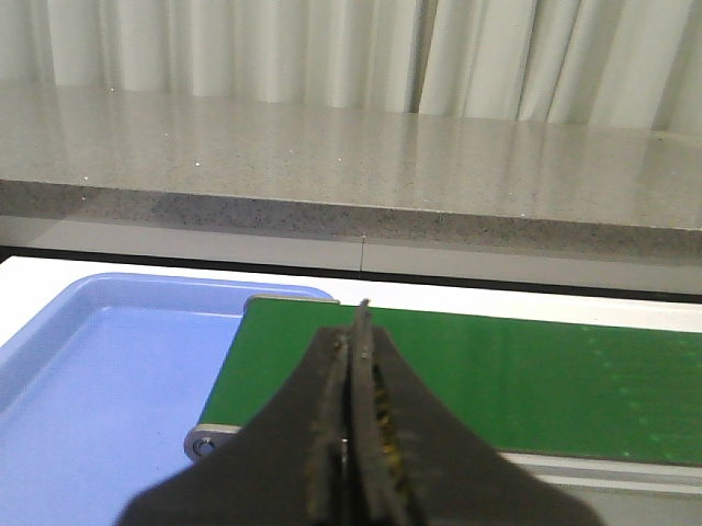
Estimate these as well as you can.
Prompt: Which is farther away in this picture, the spot at pixel <602, 443> or the spot at pixel <56, 179>?
Response: the spot at pixel <56, 179>

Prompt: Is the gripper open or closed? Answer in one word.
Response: Closed

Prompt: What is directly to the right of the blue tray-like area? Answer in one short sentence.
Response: A flat green panel is next to it on the right.

Prompt: Please tell me the depth of the spot at pixel <173, 254> as seen from the camera.
Response: 64.6 cm

Prompt: Please tell me the depth of the spot at pixel <282, 60> as seen from the camera.
Response: 113.3 cm

Prompt: Could you estimate how far the blue tray at <99, 362> is from the camera?
Response: 46.7 cm

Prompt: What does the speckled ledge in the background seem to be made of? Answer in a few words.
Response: Stone, or something stone-like

